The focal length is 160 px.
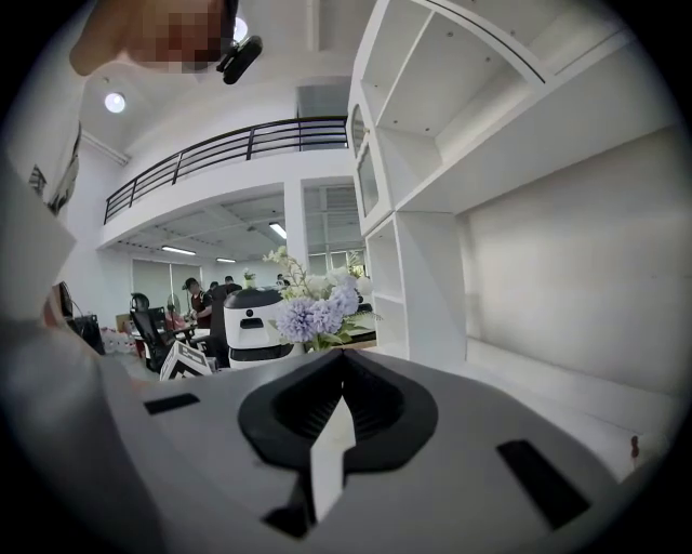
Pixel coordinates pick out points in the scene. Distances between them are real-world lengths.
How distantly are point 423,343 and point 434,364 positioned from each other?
0.296 ft

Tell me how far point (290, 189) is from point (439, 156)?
1.81 meters

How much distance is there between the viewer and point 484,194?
0.31 meters

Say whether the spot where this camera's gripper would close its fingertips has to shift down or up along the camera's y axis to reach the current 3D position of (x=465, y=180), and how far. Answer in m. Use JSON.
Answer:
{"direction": "up", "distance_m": 0.239}

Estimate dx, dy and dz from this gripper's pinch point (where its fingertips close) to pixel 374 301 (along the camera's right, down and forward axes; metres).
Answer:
(0.127, 0.063, 0.574)

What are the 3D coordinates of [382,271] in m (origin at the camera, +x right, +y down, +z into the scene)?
(0.154, -0.013, 0.688)

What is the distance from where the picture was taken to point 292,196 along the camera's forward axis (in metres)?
1.83

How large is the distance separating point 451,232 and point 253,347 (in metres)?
1.33

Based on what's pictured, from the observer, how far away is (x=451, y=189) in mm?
301

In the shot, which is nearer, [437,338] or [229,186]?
[437,338]

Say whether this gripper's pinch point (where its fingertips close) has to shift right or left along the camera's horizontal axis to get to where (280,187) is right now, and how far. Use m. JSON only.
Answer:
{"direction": "left", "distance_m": 0.868}

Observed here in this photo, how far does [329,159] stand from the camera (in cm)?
184.9

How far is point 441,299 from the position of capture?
43.7 cm

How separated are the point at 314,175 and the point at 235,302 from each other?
66.76 inches

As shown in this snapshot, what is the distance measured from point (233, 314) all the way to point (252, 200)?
91.56 inches

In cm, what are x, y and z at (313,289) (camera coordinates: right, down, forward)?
(-5.1, 2.4, 24.8)

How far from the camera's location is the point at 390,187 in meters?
0.42

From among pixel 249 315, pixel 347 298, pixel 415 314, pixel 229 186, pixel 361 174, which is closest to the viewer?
pixel 347 298

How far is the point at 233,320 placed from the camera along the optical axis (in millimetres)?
1009

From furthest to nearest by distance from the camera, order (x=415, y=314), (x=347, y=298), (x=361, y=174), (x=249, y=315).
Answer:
(x=249, y=315), (x=361, y=174), (x=415, y=314), (x=347, y=298)

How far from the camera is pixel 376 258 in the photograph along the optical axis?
68.6 centimetres

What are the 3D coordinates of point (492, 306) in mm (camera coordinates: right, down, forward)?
(475, 106, 420)

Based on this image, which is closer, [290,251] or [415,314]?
[415,314]

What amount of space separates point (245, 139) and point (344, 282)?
314.0cm

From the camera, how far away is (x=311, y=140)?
2067 mm

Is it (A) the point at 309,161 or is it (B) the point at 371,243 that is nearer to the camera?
(B) the point at 371,243

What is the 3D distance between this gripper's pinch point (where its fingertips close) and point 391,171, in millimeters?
500
